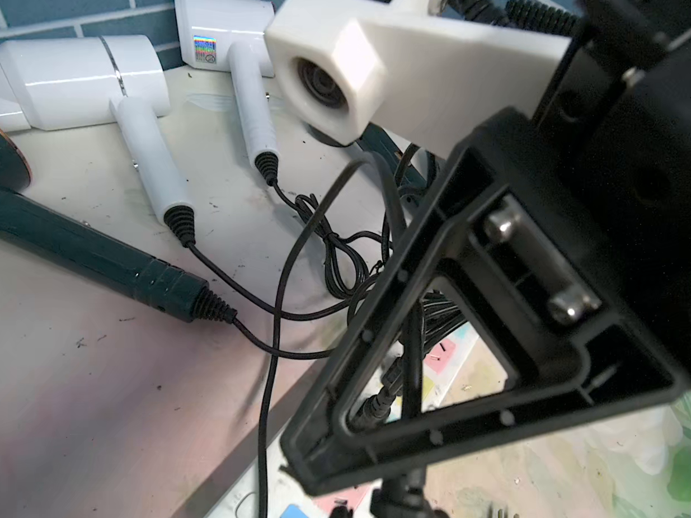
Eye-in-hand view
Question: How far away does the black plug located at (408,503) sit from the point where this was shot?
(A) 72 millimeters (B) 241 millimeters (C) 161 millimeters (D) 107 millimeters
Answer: A

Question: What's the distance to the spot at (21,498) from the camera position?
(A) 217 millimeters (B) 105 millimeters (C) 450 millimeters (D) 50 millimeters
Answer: A

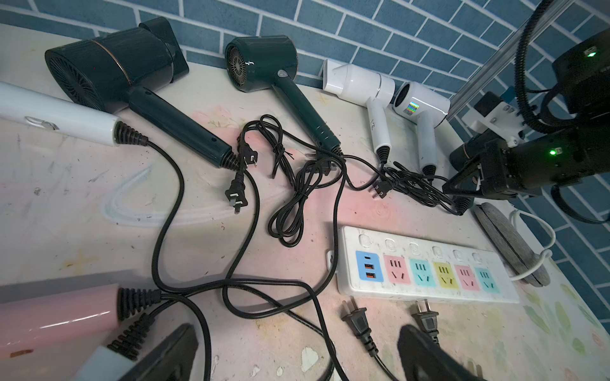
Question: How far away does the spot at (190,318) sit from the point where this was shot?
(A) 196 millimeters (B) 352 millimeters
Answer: A

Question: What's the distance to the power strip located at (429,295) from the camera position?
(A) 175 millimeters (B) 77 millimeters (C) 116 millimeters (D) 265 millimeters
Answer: D

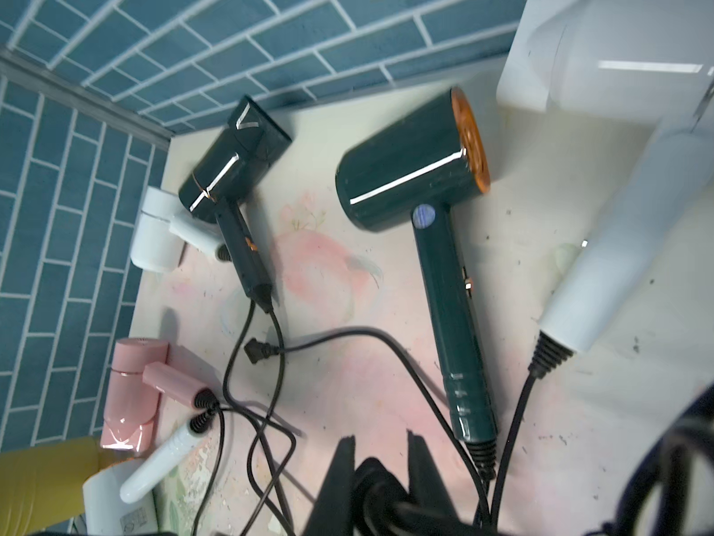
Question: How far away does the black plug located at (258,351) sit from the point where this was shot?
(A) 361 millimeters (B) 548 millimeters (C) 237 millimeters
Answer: A

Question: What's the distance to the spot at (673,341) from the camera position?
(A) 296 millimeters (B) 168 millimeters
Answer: B

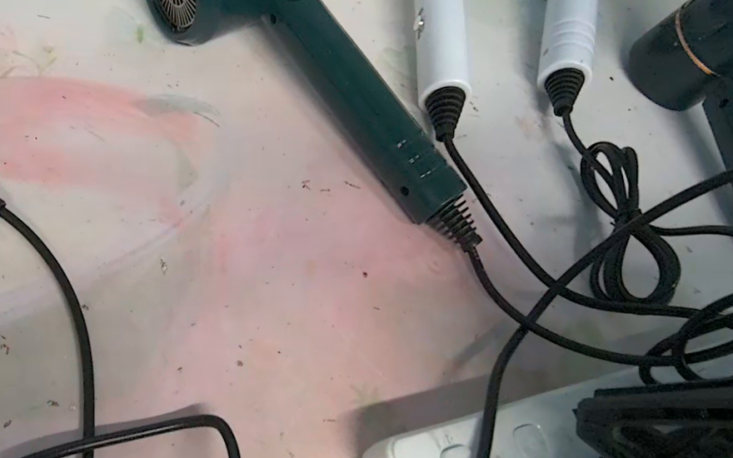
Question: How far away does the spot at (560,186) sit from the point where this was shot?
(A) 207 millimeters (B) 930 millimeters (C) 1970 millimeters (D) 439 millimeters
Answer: D

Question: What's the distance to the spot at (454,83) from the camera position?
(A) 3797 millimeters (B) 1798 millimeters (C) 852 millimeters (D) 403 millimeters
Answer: D

